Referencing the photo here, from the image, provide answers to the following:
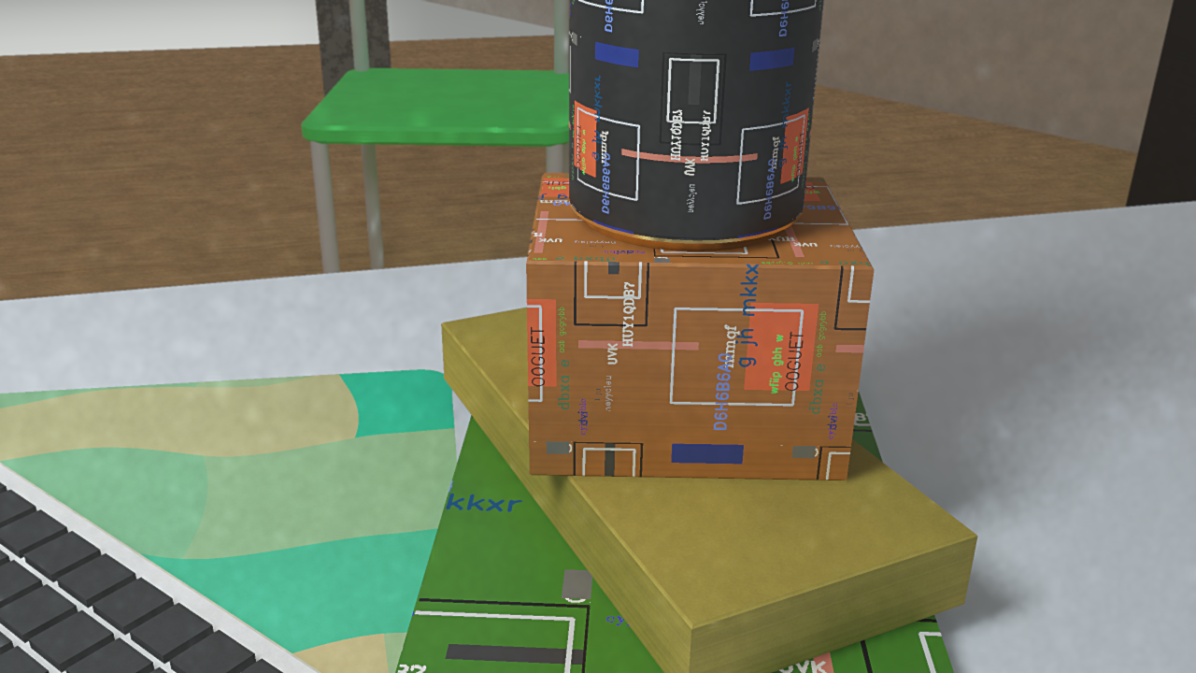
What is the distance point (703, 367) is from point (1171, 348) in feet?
0.997

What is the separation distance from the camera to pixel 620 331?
0.329 meters

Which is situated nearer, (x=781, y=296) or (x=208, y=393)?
(x=781, y=296)

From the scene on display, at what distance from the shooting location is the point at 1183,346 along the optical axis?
1.726ft

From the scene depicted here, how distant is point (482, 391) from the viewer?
16.48 inches

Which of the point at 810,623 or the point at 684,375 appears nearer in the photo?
the point at 810,623

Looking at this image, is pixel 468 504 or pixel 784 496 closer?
pixel 784 496

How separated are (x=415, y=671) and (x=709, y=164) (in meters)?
0.164

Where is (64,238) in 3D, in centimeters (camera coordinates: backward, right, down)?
(-257.6, -122.7, -22.5)

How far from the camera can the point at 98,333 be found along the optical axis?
52.3 cm

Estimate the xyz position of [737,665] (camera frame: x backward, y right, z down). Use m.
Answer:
(-0.304, 0.038, 0.089)

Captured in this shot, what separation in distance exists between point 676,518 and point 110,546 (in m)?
0.179

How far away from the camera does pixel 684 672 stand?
299mm

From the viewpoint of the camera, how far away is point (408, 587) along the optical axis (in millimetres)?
360

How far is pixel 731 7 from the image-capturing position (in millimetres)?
294

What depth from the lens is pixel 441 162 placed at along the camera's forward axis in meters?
3.141

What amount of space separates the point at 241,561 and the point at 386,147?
300.2 centimetres

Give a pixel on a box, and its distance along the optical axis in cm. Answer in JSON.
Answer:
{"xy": [694, 349], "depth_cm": 33.2}
